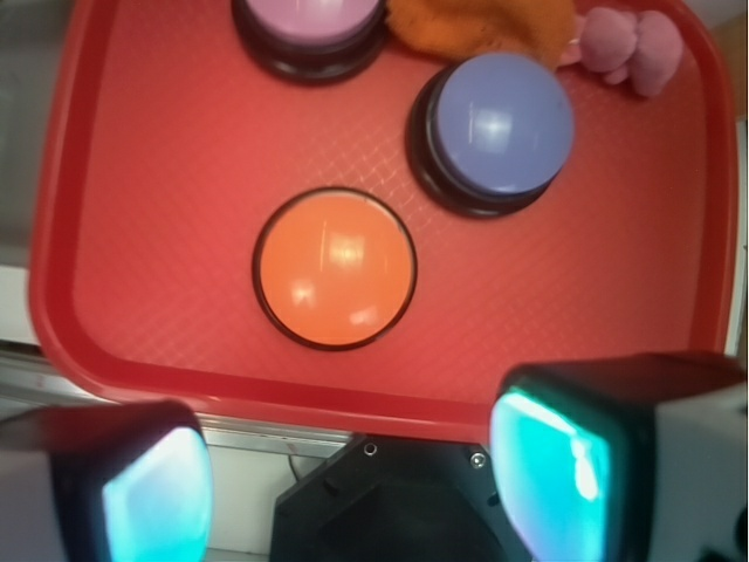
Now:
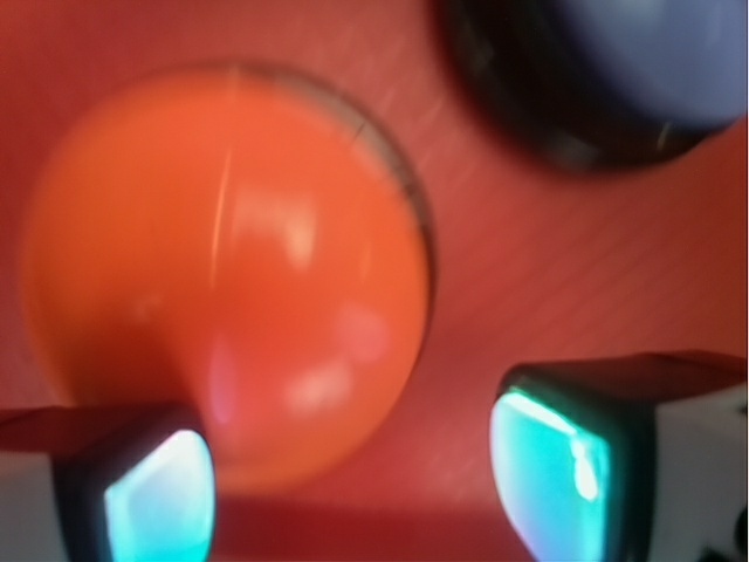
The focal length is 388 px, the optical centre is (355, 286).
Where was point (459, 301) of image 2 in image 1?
[431, 282]
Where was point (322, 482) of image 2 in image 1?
[372, 379]
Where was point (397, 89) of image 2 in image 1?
[394, 191]
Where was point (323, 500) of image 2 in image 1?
[373, 389]
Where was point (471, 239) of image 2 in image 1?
[433, 252]
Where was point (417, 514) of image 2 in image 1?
[422, 397]
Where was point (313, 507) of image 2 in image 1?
[368, 393]
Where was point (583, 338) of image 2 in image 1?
[496, 297]
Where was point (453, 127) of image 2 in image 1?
[420, 204]
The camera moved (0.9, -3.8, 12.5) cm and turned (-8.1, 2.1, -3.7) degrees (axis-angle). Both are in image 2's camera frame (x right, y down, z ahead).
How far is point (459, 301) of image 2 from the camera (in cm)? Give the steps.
Same point in image 1: (431, 282)
Lens distortion: small
Corrected for the turn = (431, 282) rotated by (8.1, -2.1, 3.7) degrees = (419, 231)
Parallax in y = 231 - 301 = -70 px
Pixels from centre = 231 - 286 = -55 px
Depth = (focal length * move down - pixels from centre * move ahead) / parallax = (388 * (-3.8) - (-55) * 12.5) / (-70) = (-1474.4 - (-687.5)) / (-70) = -786.9 / (-70) = 11.2 cm
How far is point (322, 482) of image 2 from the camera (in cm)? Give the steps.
Same point in image 1: (372, 379)
Lens distortion: small
Corrected for the turn = (372, 379) rotated by (8.1, -2.1, 3.7) degrees = (353, 323)
Parallax in y = 323 - 482 = -159 px
Pixels from centre = 323 - 286 = 37 px
Depth = (focal length * move down - pixels from centre * move ahead) / parallax = (388 * (-3.8) - 37 * 12.5) / (-159) = (-1474.4 - 462.5) / (-159) = -1936.9 / (-159) = 12.2 cm
